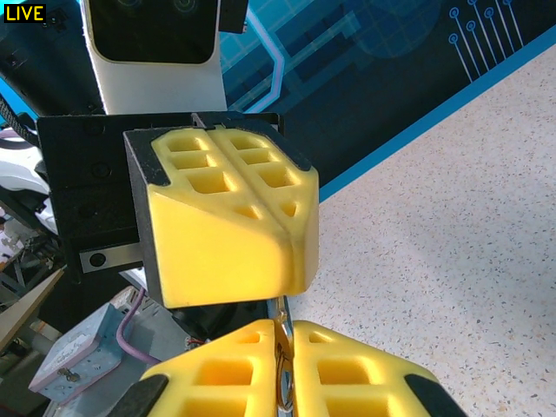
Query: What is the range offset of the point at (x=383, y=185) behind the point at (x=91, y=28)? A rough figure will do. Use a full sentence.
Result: Depth-wise, the point at (x=383, y=185) exceeds the point at (x=91, y=28) by 18 inches.
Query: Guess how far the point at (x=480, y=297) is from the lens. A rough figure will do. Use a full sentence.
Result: In camera coordinates, the point at (x=480, y=297) has a depth of 13 inches.
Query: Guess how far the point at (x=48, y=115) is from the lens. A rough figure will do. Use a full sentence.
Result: The point at (x=48, y=115) lies at roughly 7 inches from the camera.
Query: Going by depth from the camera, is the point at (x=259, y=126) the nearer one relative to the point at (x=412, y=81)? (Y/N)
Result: Y.
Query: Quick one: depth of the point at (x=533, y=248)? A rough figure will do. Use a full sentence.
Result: The distance from the camera to the point at (x=533, y=248) comes out to 13 inches.
